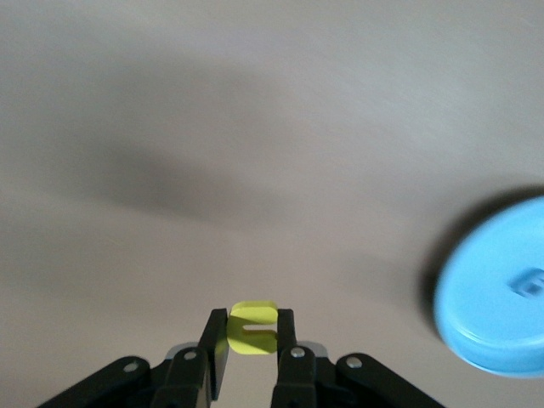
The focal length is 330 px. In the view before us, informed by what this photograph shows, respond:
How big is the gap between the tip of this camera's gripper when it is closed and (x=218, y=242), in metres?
0.16

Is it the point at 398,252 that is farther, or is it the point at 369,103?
the point at 398,252

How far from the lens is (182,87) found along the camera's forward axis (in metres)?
0.27

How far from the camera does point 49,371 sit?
1.225 ft

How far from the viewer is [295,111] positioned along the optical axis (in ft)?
0.90

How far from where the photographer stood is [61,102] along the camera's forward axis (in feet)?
0.90

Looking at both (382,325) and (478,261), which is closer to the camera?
(478,261)

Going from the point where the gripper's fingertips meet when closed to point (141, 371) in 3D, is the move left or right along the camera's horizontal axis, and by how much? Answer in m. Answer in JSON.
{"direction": "left", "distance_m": 0.032}

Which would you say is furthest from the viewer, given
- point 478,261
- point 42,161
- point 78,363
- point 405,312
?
point 78,363

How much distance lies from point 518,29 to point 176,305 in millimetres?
388

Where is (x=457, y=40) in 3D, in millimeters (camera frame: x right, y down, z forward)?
(145, -130, 256)

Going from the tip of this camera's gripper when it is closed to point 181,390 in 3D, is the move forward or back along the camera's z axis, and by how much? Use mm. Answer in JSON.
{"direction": "back", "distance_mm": 73}

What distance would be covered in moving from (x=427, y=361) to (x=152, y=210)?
1.101ft

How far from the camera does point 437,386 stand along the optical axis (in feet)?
1.24

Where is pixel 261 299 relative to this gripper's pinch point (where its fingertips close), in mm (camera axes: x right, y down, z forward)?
(-2, 37, 174)

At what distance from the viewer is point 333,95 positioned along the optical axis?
0.27 meters

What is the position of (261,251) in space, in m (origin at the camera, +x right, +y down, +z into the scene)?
(-0.012, 0.044, 0.319)

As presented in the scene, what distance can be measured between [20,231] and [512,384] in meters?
0.55

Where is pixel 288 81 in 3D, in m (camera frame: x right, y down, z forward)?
(0.012, -0.101, 0.267)

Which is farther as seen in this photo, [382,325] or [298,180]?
[382,325]

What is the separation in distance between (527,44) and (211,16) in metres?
0.25

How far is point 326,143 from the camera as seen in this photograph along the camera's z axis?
28.4cm

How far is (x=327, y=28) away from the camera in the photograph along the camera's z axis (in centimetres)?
25.4

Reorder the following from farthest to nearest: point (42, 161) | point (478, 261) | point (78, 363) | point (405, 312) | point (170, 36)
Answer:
point (78, 363) > point (405, 312) > point (478, 261) > point (42, 161) > point (170, 36)

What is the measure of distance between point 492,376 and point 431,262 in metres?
0.17

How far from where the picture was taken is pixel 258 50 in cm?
25.9

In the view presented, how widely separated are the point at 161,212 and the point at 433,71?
26.3cm
